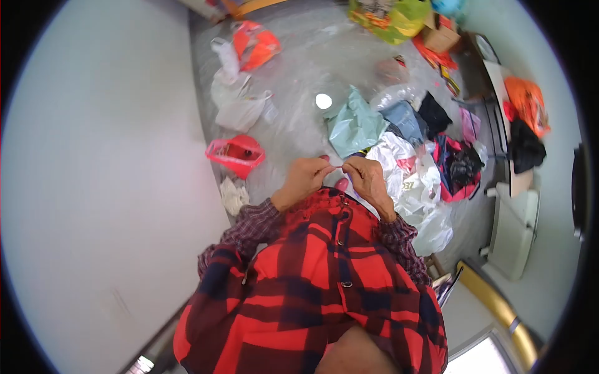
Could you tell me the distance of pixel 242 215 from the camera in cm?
40.0

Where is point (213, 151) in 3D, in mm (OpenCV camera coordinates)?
(-441, -231, 1004)

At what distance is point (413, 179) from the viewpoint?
41.43 inches

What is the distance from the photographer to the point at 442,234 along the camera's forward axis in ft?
3.072

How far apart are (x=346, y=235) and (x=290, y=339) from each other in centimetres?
25.4

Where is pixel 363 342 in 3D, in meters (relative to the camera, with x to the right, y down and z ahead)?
(0.076, 0.160, 0.148)

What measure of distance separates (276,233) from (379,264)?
0.204 metres

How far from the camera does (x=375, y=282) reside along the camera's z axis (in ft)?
0.752

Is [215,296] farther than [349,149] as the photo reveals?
No

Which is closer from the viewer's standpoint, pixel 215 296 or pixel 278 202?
pixel 215 296

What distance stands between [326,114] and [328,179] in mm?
454

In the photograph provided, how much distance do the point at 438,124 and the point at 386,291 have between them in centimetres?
136.4

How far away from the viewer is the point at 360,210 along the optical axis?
0.447 m

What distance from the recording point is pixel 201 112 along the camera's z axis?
4.165 feet

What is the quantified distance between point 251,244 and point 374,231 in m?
0.269

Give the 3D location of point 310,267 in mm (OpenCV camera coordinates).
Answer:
(23, 98, 236)

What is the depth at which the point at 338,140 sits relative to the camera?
3.496 ft

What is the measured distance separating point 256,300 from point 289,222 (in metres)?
0.229

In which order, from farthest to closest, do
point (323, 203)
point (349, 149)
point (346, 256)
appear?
point (349, 149) > point (323, 203) > point (346, 256)

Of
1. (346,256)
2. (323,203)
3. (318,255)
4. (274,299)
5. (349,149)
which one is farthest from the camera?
(349,149)

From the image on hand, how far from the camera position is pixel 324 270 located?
0.838ft

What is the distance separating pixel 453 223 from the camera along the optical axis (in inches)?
41.61

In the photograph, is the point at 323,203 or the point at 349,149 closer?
the point at 323,203
